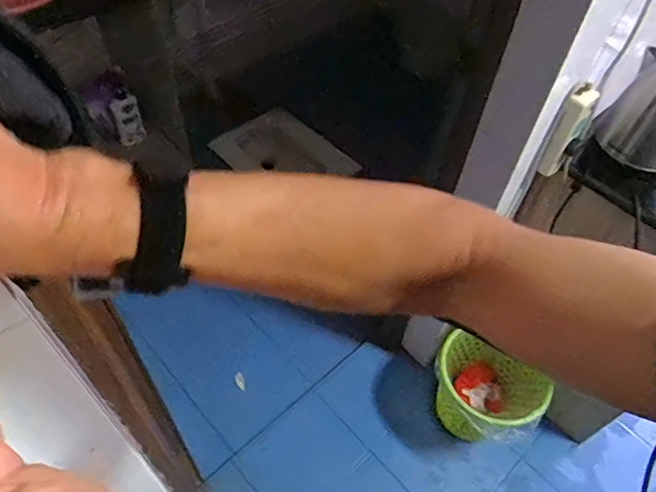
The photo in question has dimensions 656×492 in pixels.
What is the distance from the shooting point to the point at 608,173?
1.007m

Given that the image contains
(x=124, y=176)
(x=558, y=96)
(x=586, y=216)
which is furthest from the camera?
(x=586, y=216)

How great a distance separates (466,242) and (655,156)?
0.832m

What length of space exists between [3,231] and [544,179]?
0.994 meters

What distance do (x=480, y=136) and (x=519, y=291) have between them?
76.4 centimetres

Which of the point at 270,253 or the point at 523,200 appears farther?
the point at 523,200

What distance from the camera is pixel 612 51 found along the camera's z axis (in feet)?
4.229

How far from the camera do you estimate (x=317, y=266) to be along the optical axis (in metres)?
0.282

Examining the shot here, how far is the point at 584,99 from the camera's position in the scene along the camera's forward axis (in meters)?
0.877

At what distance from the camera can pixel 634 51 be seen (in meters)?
1.198

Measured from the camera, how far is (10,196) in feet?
0.709

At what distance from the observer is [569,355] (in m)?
0.269

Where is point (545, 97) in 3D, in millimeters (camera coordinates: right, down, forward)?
(365, -249, 885)

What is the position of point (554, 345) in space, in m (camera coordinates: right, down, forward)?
(0.118, 0.052, 0.273)

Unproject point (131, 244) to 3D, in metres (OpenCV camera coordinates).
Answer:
(-0.092, -0.001, 0.246)

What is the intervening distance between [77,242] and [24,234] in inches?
0.85

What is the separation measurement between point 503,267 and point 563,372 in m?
0.062

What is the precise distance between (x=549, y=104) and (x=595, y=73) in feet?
1.977

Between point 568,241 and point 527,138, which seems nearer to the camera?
point 568,241

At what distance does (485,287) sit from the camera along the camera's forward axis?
289 mm

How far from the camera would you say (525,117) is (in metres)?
0.930

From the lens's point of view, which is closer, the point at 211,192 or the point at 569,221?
the point at 211,192

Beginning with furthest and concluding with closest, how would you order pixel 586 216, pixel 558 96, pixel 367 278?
pixel 586 216 > pixel 558 96 > pixel 367 278
